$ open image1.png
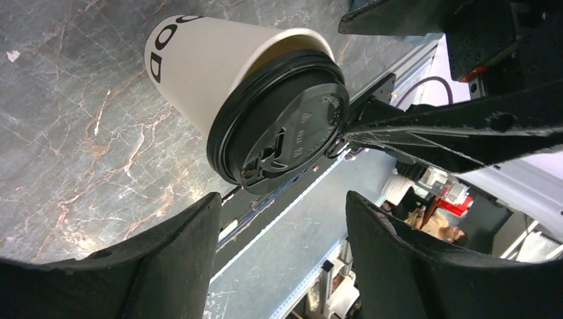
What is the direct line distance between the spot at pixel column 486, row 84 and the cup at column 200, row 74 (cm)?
17 cm
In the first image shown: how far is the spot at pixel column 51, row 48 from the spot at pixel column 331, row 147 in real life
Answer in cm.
That's roughly 37 cm.
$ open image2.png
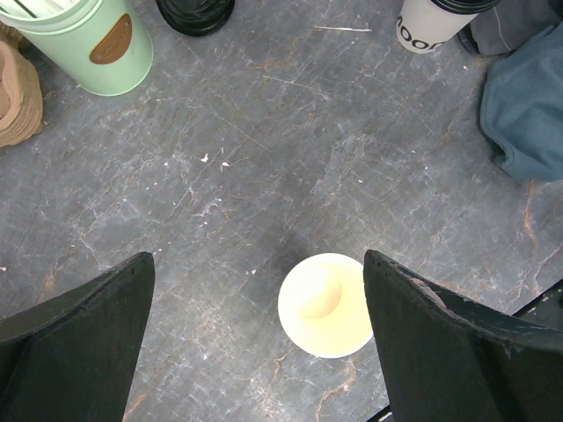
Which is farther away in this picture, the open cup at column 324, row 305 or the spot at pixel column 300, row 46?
My answer is the spot at pixel column 300, row 46.
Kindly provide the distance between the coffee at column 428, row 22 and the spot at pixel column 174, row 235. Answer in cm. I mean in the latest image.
Looks like 36 cm.
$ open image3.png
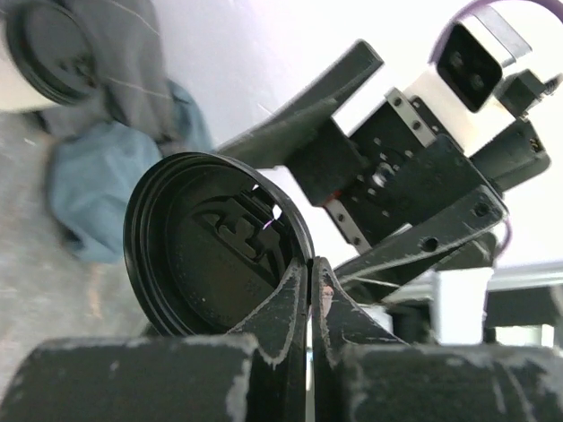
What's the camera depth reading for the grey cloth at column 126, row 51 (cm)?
51 cm from the camera.
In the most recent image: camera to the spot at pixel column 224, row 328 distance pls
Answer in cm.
It's roughly 18 cm from the lens.
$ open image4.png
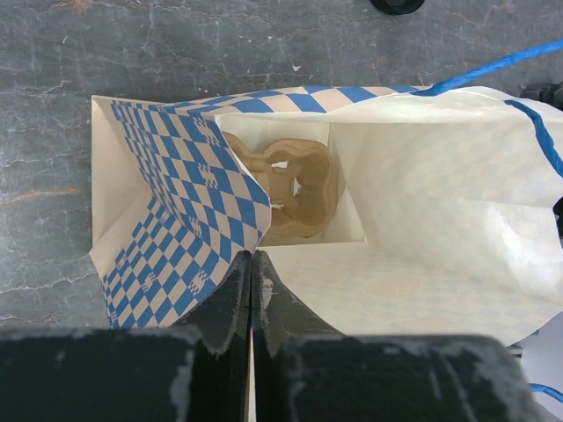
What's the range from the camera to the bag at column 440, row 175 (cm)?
31 cm.
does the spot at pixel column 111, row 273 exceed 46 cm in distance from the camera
Nope
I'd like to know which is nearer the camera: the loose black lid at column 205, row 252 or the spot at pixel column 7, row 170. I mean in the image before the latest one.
Closer: the loose black lid at column 205, row 252
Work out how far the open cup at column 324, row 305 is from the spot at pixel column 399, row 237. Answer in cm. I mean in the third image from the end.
It comes to 13 cm.
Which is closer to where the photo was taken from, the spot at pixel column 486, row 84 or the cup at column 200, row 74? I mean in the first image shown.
The nearer one is the cup at column 200, row 74.
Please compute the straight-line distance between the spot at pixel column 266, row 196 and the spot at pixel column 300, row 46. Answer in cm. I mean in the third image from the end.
roughly 19 cm
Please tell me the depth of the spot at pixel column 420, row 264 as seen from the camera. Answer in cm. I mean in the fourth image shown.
The spot at pixel column 420, row 264 sits about 35 cm away.
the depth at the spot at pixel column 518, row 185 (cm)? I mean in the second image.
46 cm, roughly.
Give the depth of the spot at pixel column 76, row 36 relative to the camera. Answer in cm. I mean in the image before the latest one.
37 cm from the camera.
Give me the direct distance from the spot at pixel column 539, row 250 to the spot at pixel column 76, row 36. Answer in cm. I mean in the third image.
Just about 85 cm.
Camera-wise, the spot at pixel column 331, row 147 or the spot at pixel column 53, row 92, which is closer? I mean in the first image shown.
The spot at pixel column 53, row 92 is the nearer one.
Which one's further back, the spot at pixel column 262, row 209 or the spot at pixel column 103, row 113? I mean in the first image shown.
The spot at pixel column 262, row 209 is deeper.
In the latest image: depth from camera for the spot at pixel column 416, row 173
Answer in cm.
Depth: 33 cm.
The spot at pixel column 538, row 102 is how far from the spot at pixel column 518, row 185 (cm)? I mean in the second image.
10 cm or so.
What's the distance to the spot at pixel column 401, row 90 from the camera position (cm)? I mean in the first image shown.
60 cm from the camera.
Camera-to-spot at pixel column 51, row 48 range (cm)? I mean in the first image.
16 cm, roughly.
